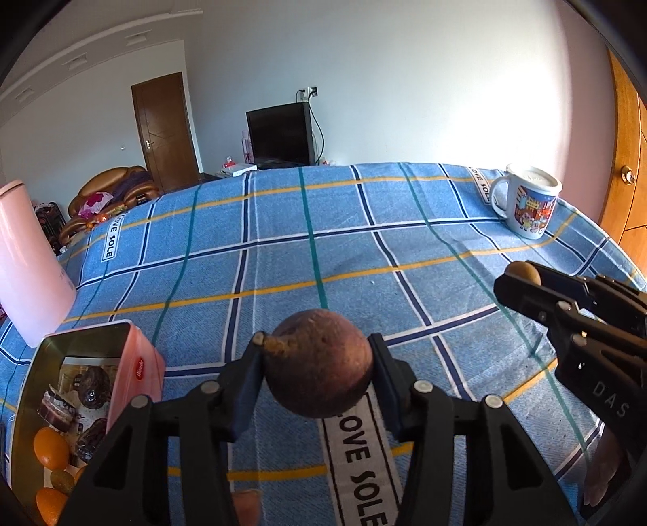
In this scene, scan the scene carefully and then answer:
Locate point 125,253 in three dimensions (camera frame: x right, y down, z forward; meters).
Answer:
(-0.276, -0.033, 0.279)

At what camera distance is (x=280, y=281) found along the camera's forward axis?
0.235 metres

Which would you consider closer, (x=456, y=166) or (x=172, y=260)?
(x=172, y=260)

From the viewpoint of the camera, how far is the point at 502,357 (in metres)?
0.141

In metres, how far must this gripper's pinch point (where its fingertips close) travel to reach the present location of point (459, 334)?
0.118

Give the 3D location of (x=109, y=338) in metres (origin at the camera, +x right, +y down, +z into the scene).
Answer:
(-0.169, 0.050, 0.144)

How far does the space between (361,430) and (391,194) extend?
0.291 meters

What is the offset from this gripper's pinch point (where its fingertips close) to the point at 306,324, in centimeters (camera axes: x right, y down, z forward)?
(-0.4, -1.6, -3.3)

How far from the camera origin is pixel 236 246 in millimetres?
280

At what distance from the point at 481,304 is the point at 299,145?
5.064ft

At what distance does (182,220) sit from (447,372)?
34.5 cm

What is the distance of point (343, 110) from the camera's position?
1.231 meters

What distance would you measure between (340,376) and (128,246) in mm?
356

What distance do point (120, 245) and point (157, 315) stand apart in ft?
0.596

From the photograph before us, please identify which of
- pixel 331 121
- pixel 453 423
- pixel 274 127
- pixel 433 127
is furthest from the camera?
pixel 274 127

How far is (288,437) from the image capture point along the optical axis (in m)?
0.121

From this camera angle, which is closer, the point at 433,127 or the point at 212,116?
the point at 433,127

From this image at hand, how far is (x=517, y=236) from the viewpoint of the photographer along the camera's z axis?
277mm

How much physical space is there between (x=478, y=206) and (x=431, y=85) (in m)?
0.938

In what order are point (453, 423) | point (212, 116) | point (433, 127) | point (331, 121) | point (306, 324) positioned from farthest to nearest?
1. point (212, 116)
2. point (331, 121)
3. point (433, 127)
4. point (306, 324)
5. point (453, 423)

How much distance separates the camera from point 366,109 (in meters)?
1.125

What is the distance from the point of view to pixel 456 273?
22.1 centimetres

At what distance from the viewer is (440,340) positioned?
0.165 m

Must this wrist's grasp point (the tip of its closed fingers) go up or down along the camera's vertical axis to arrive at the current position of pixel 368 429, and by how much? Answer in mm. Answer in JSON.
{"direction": "down", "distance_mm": 55}

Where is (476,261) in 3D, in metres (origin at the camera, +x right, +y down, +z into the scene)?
(0.175, -0.017, 0.230)

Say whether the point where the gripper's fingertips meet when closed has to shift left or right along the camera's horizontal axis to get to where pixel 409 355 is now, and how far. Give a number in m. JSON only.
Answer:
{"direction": "right", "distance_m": 0.066}

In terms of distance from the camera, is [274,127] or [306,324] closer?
[306,324]
